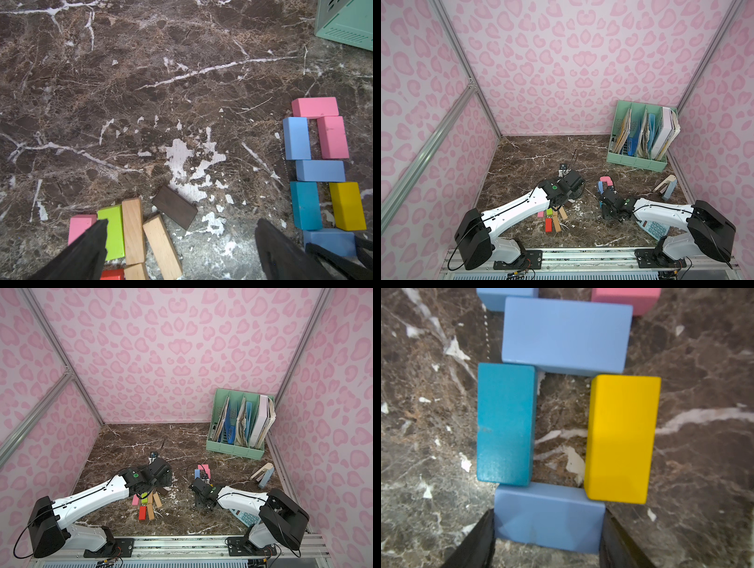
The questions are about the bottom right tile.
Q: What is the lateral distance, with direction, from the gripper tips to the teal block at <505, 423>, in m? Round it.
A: 0.02 m left
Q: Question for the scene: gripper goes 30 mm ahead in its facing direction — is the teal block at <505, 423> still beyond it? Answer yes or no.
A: no
